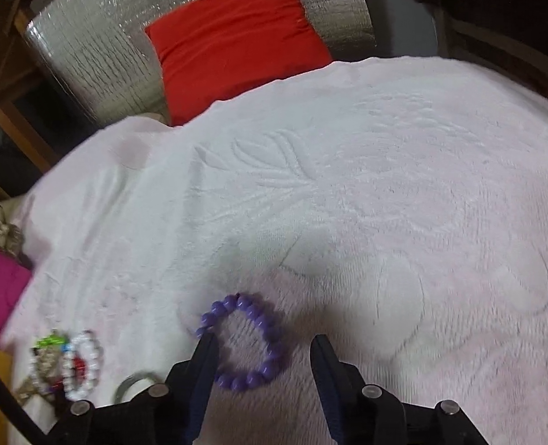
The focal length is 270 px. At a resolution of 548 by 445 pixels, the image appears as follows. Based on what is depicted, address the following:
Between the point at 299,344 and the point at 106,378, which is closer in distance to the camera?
the point at 299,344

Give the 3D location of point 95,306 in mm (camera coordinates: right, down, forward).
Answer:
(-175, 76, 214)

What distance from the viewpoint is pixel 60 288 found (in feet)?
0.915

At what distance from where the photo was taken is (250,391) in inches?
4.80

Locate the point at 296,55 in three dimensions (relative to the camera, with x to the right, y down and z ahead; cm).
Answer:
(5.2, -37.2, 51.4)

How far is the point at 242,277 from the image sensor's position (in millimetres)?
171

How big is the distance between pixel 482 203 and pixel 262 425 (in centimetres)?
19.8

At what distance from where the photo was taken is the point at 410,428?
5.6 centimetres

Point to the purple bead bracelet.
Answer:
[246,342]

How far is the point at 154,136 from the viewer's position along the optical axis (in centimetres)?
46.8

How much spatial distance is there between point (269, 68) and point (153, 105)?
490 millimetres

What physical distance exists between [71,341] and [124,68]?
844 mm

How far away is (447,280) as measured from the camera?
0.127 meters

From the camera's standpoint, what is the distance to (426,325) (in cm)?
11.6

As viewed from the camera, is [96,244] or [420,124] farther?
[96,244]

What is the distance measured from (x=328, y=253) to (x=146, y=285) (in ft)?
0.482

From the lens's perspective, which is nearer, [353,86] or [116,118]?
[353,86]

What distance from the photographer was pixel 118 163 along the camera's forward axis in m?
0.403
